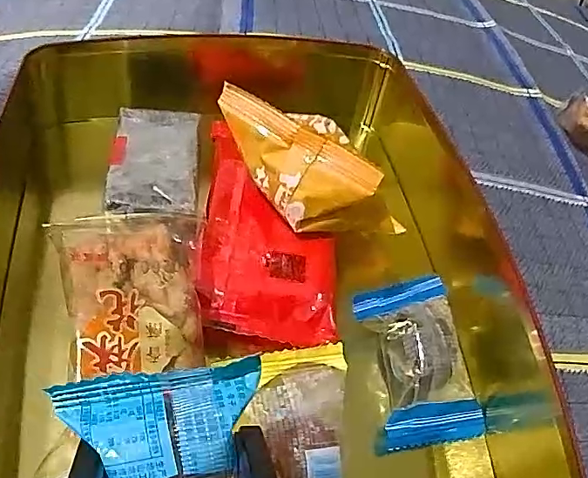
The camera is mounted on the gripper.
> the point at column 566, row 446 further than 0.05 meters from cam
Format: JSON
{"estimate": true}
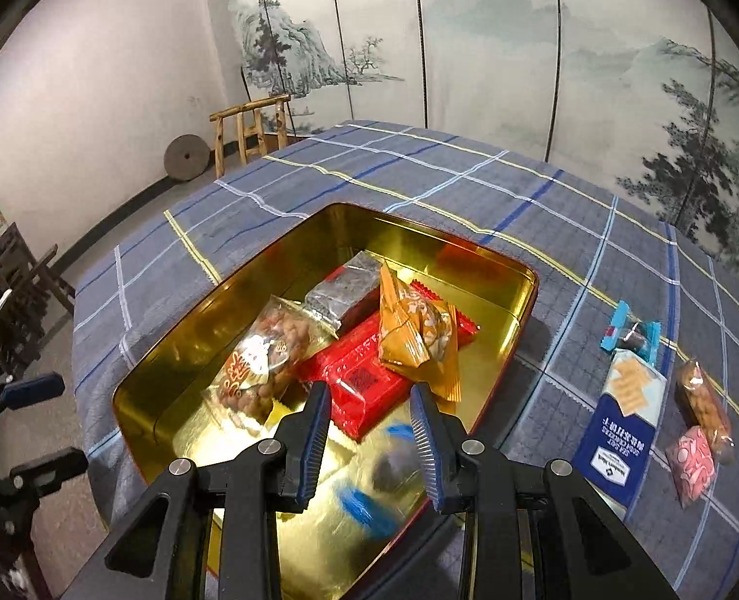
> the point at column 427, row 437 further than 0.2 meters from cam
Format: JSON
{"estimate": false}
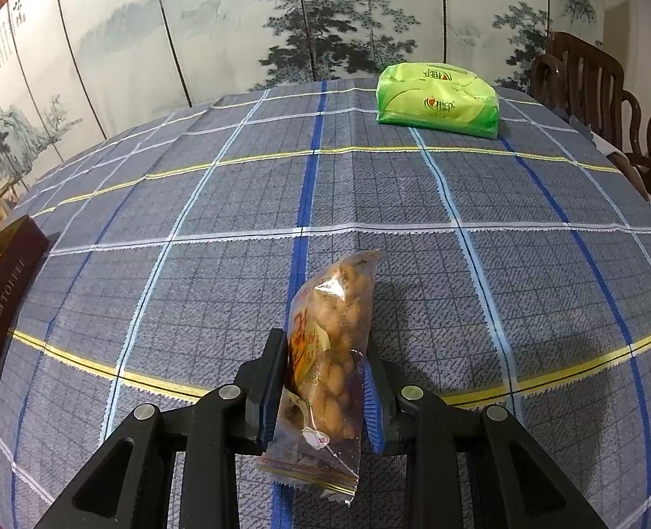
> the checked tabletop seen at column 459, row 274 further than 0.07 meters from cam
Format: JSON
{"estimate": true}
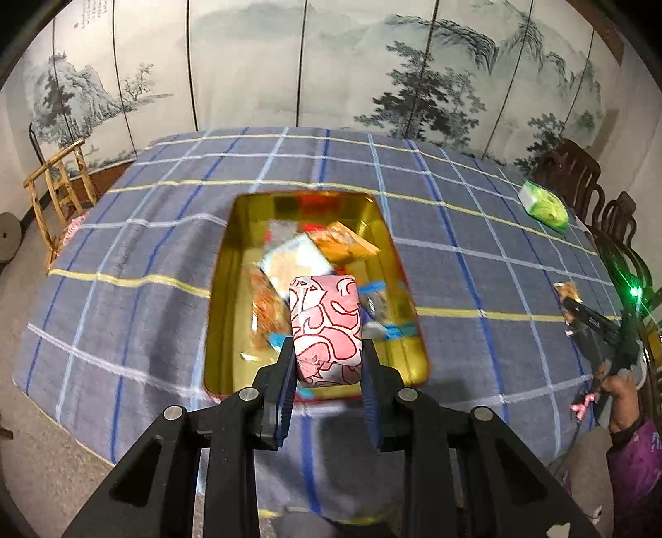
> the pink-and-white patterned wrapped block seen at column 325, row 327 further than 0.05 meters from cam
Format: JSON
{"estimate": true}
